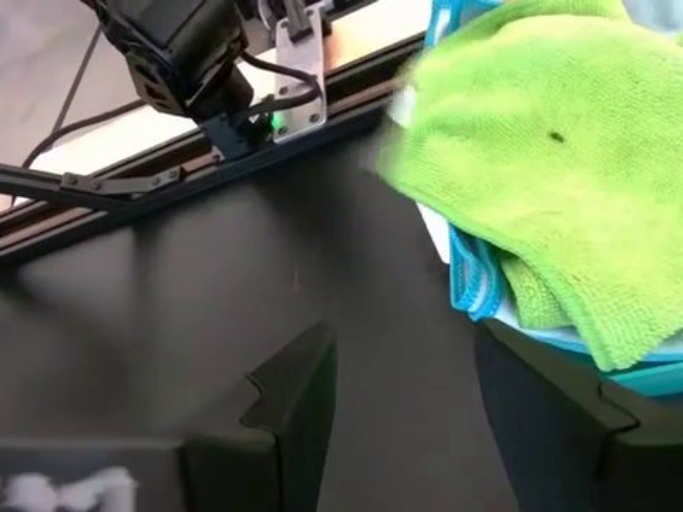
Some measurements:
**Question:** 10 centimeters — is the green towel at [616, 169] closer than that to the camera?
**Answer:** no

